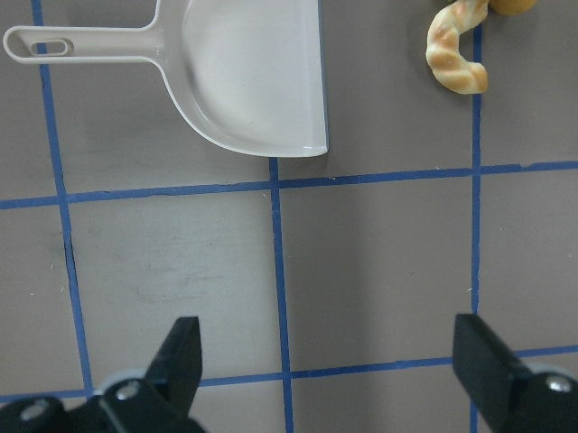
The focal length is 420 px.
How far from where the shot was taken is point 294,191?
49.1cm

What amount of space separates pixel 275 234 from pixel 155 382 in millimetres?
393

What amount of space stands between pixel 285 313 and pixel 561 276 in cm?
34.9

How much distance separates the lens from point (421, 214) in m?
0.505

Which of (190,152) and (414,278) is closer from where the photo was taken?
(190,152)

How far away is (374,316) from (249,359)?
0.162m

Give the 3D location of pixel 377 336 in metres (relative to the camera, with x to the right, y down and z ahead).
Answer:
(0.101, 0.150, 0.525)

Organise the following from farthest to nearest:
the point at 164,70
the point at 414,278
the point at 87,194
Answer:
the point at 414,278 > the point at 87,194 > the point at 164,70

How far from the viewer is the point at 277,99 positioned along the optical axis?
0.471 m

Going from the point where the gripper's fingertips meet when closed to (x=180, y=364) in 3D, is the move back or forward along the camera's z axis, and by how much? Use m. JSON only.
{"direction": "back", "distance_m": 0.042}

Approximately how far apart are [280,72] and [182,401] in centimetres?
43.0

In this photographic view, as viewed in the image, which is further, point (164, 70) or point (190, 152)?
point (190, 152)

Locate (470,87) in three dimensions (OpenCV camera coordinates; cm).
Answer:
(19.2, -14.1, 46.4)

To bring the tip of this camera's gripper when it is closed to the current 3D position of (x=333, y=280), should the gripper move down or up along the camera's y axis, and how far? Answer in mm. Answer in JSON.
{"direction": "down", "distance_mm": 40}

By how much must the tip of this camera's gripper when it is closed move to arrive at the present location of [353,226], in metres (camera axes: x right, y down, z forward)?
(0.057, -0.025, 0.343)

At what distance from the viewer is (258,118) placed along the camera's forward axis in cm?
47.2

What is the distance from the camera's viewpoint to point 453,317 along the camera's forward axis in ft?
1.731

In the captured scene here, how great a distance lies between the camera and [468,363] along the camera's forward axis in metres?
0.132

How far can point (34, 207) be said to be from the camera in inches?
18.68

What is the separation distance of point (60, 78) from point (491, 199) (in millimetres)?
511

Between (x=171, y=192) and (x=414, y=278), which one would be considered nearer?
(x=171, y=192)

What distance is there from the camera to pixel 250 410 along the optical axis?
0.528 metres

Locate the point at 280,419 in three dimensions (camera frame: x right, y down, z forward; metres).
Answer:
(-0.020, 0.259, 0.533)

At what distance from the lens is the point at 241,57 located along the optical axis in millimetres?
462

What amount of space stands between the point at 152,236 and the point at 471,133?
15.43 inches

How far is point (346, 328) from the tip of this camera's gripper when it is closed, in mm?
379

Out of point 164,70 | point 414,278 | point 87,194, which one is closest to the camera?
point 164,70
